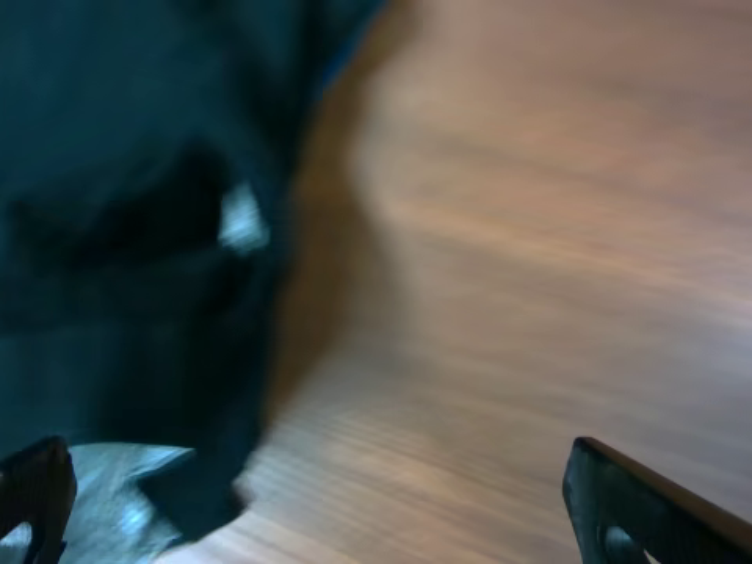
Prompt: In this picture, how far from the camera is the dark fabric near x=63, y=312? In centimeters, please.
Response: The camera is 28 cm from the dark fabric near x=63, y=312.

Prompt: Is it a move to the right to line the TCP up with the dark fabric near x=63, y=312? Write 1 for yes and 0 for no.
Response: 0

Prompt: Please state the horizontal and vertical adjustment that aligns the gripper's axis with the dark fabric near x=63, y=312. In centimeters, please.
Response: The in-plane displacement from the gripper axis to the dark fabric near x=63, y=312 amounts to 14 cm left and 6 cm down.

